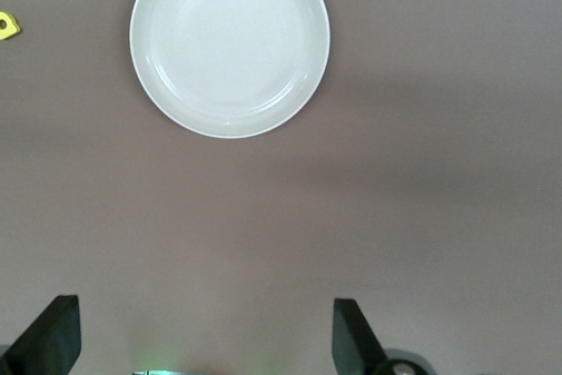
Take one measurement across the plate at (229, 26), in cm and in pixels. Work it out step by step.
Physical size ≈ 19.5 cm
Edges: (130, 36), (328, 36)
Size in pixels = 328 − 130 = 198 px
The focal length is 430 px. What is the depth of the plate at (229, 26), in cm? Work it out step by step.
Distance = focal length × physical size ÷ size in pixels = 430 × 19.5 ÷ 198 = 42.3 cm
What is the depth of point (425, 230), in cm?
53.6
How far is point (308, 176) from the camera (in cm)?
50.8
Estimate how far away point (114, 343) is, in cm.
61.2
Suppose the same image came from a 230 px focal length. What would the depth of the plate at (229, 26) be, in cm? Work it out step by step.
Distance = focal length × physical size ÷ size in pixels = 230 × 19.5 ÷ 198 = 22.7 cm
